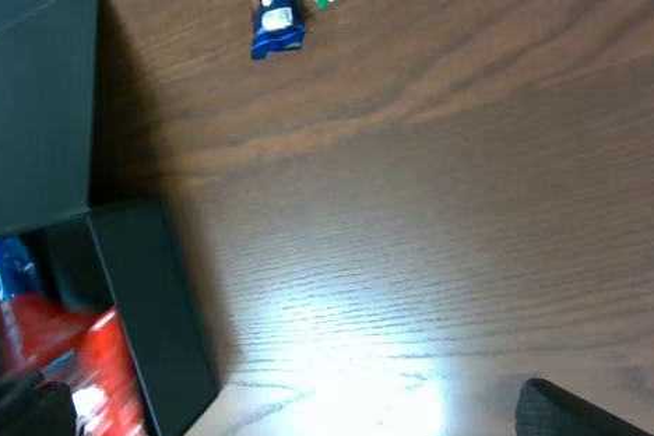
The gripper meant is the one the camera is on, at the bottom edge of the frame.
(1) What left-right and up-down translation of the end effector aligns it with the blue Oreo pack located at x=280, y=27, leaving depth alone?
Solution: left: 0.3 inches and up: 3.2 inches
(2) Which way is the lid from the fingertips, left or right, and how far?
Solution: left: 8.4 inches
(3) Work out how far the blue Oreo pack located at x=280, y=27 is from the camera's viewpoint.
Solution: 11.1 inches
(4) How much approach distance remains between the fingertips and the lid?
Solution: 9.9 inches
